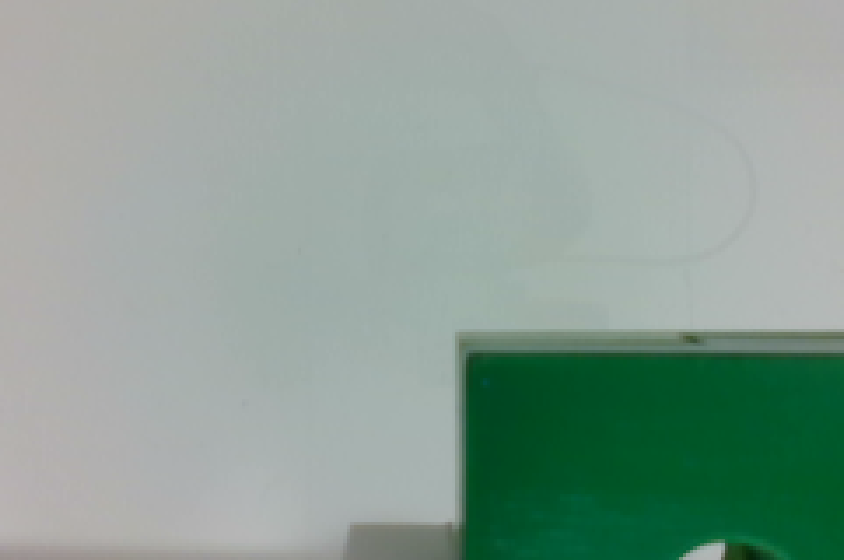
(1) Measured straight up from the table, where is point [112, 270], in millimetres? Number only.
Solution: 0
